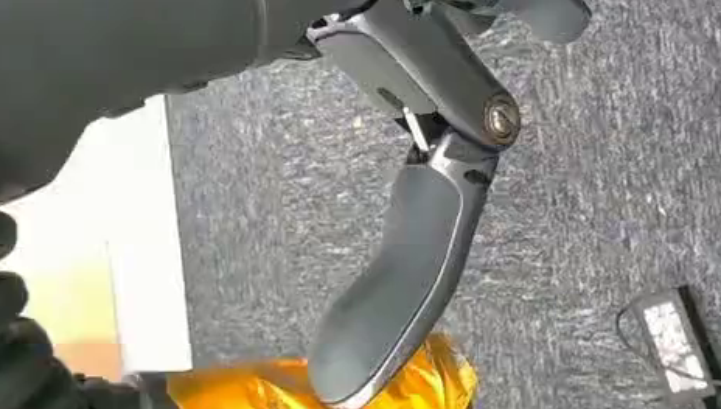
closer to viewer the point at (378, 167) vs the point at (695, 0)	point at (695, 0)
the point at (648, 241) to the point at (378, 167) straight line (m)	0.411
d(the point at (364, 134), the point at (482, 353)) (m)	0.348
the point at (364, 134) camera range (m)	0.958
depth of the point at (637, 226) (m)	0.656
